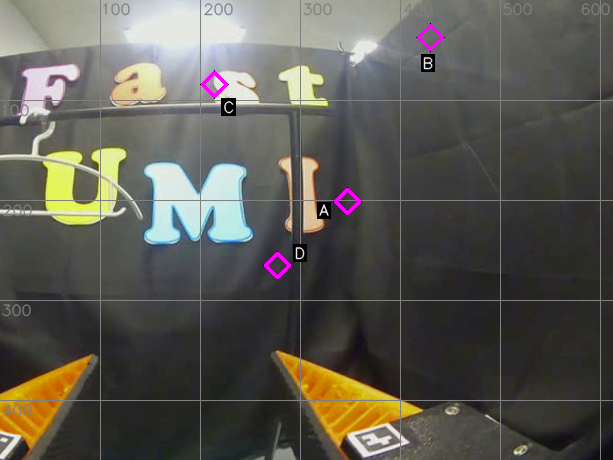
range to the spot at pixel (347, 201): 124.9 centimeters.
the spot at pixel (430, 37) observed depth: 81.7 centimeters.
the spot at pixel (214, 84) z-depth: 118.5 centimeters.
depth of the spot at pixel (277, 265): 113.9 centimeters.
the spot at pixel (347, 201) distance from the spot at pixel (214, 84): 71.5 centimeters.
